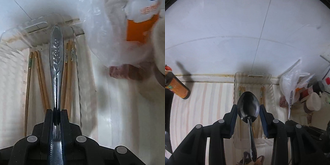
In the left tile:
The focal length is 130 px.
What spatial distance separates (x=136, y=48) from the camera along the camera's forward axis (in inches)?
8.77

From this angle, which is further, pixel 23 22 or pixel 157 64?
pixel 23 22

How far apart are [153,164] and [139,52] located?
23.4 centimetres

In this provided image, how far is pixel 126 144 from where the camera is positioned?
0.784ft

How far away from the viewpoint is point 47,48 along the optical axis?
33.4cm

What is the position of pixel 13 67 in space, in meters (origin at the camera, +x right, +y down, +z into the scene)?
(-0.201, -0.043, 0.344)

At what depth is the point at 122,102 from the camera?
10.39 inches

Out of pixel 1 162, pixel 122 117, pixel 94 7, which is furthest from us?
pixel 122 117

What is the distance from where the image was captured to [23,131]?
0.939ft

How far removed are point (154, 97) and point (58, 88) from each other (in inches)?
8.68

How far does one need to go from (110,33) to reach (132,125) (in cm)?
18.2

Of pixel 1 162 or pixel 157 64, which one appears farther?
pixel 157 64

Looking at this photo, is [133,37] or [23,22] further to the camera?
[23,22]

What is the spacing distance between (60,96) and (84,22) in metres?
0.126

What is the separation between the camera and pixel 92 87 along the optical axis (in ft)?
0.932

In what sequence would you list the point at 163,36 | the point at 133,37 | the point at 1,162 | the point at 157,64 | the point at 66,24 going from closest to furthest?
the point at 1,162 < the point at 163,36 < the point at 157,64 < the point at 133,37 < the point at 66,24

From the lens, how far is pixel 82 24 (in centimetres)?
19.7

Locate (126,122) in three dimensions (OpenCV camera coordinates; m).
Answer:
(0.093, 0.081, 0.251)

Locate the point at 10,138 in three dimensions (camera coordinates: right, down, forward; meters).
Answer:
(-0.186, 0.152, 0.288)

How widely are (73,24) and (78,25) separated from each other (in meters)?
0.014

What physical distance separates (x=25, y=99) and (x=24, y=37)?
0.165m

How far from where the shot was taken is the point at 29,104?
0.302m

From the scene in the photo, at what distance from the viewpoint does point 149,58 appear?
0.744 feet
